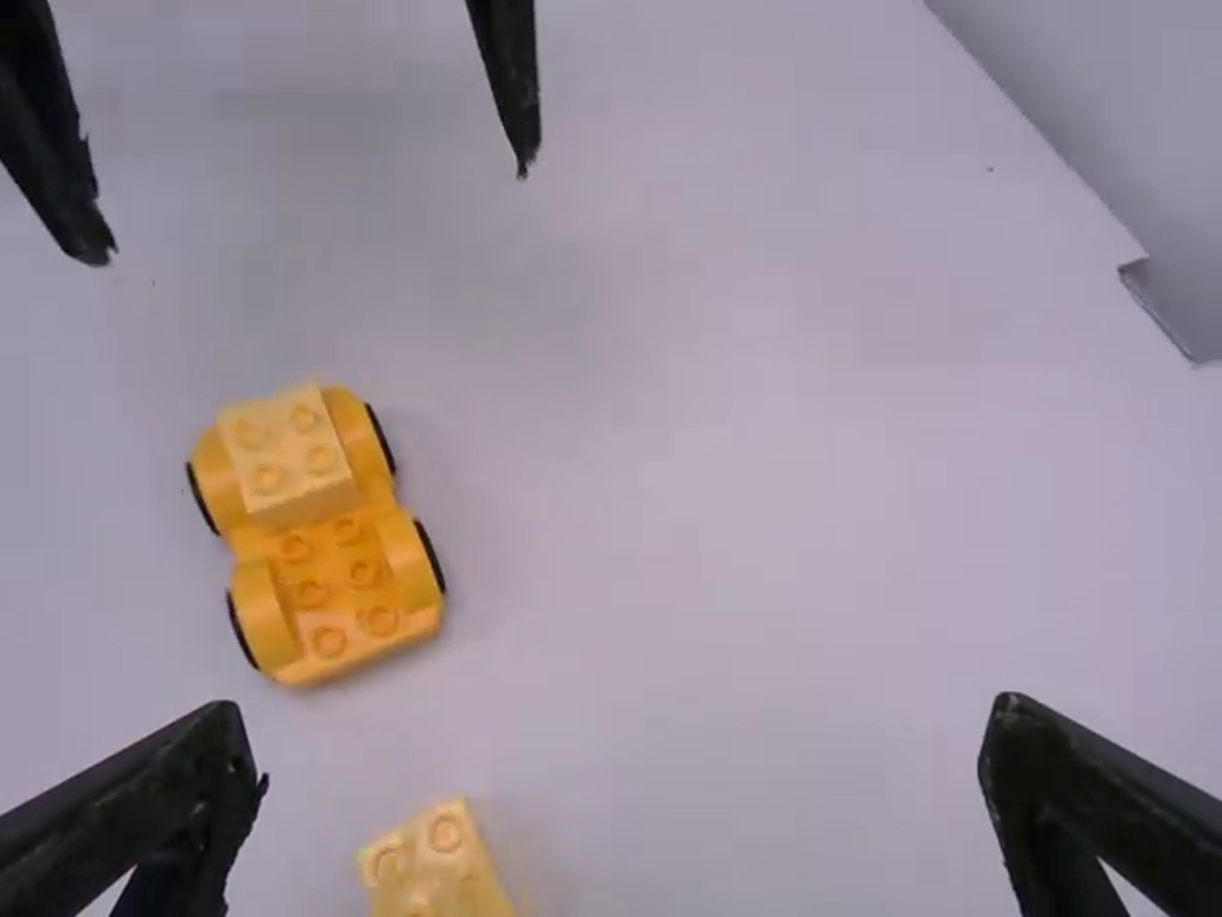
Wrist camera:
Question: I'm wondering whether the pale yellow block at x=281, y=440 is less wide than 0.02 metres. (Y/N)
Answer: N

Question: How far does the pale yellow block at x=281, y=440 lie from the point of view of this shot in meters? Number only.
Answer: 0.226

